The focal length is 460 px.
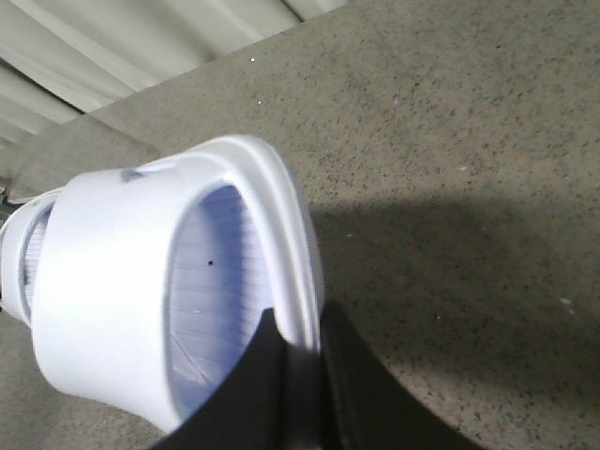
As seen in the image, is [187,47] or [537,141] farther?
[187,47]

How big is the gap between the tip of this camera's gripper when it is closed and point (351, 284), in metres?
0.21

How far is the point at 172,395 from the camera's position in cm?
11.8

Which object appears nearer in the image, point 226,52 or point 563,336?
point 563,336

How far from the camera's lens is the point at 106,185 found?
144mm

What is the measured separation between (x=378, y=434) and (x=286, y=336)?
3.6 centimetres

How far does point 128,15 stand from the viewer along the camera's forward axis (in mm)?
584

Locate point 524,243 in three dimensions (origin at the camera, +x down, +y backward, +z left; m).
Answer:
(0.016, -0.257, -0.123)

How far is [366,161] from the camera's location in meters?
0.36

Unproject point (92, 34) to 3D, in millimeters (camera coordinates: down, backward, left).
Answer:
(-247, -632, 288)

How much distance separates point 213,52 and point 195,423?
2.008 ft

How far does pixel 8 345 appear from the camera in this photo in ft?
2.18

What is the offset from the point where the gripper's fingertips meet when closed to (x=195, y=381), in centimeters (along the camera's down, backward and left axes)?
(1.8, -2.2, 3.3)

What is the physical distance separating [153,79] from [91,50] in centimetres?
9.0

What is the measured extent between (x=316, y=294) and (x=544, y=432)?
6.92 inches

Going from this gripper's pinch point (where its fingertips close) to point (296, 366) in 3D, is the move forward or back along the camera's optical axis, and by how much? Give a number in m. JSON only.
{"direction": "back", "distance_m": 0.033}

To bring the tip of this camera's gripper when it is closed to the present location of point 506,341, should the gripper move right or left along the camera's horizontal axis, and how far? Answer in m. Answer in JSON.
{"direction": "right", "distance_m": 0.105}

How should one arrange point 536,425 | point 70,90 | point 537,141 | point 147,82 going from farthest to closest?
1. point 70,90
2. point 147,82
3. point 537,141
4. point 536,425

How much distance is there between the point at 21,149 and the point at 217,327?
3.970 feet

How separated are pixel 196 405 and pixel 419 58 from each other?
32.8cm

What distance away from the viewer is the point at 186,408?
4.81 inches

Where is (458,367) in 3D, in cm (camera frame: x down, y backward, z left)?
(8.3, -25.1, -8.4)

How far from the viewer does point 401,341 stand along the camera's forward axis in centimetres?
27.9

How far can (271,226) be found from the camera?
0.11 metres

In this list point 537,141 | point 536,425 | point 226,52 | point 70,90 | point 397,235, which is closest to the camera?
point 536,425

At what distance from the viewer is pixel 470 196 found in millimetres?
291

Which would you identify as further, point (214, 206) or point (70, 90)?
point (70, 90)
